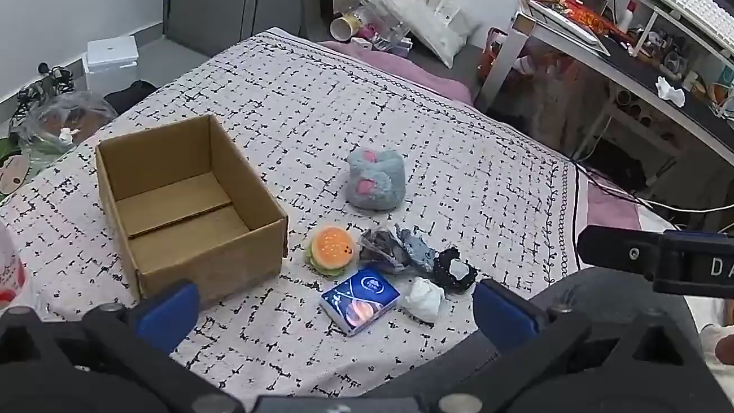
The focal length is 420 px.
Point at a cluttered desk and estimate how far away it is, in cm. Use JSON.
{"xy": [681, 60], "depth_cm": 81.8}
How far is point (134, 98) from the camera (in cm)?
129.7
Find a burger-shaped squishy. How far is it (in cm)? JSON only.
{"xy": [332, 249], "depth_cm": 46.2}
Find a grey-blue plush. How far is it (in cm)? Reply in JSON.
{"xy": [376, 179], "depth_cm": 51.8}
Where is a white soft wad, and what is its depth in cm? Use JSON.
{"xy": [424, 298], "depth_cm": 43.6}
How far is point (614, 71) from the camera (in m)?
0.675
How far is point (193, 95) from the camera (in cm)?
67.4
